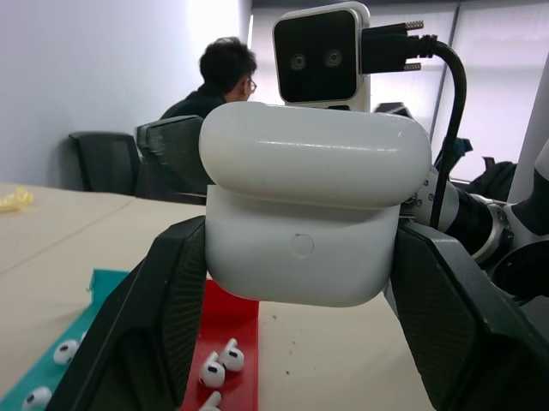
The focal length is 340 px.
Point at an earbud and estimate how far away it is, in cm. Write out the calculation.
Position in the image: (212, 372)
Edge pixels: (201, 369), (224, 369)
Size in pixels = 224 − 201 = 23 px
True size ≈ 1.6 cm
Distance from the camera = focal length × true size / size in pixels = 340 × 1.6 / 23 = 23.7 cm
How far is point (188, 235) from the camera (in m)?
0.081
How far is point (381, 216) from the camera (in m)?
0.085
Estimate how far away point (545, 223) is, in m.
0.241
